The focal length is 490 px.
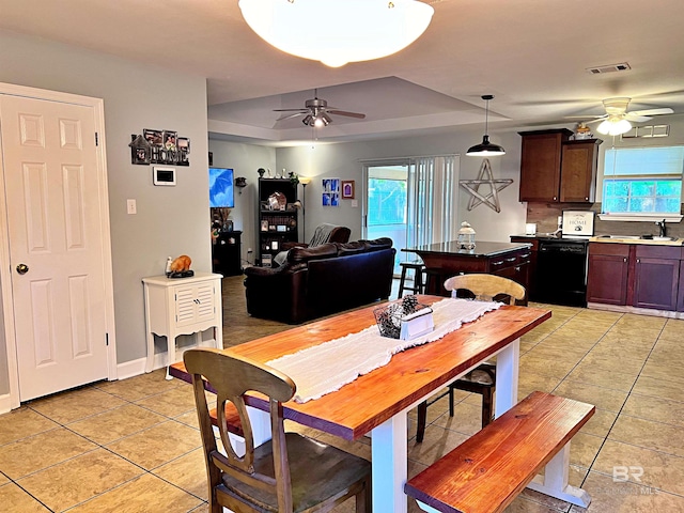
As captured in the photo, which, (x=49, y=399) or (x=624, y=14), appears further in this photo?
(x=49, y=399)

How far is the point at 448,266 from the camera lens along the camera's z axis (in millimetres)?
4926

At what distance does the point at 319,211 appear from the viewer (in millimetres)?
9477

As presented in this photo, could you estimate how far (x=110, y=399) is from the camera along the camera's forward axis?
338 centimetres

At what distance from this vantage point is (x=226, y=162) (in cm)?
880

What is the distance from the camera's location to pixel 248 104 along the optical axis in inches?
275

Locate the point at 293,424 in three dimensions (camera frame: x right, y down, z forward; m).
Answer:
(-0.30, 1.04, 3.05)

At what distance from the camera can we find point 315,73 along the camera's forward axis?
13.2 ft

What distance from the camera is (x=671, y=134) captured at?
6125 millimetres

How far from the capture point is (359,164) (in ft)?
29.0

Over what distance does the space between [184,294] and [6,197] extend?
1313mm

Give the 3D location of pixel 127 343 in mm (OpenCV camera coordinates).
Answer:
(-1657, 674, 3824)

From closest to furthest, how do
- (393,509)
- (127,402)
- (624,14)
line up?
(393,509)
(624,14)
(127,402)

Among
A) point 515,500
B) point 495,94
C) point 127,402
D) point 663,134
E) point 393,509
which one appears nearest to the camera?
point 393,509

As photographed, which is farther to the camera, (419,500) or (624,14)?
(624,14)

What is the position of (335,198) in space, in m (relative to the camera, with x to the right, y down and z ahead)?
(-0.13, -1.09, 9.22)

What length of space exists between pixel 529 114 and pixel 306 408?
5.60m

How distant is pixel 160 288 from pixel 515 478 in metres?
2.92

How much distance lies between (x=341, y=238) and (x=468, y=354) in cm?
652

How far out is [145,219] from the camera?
3.88 metres

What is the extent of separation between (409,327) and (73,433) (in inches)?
83.8

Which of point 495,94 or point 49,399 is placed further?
point 495,94

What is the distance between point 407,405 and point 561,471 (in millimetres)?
1176
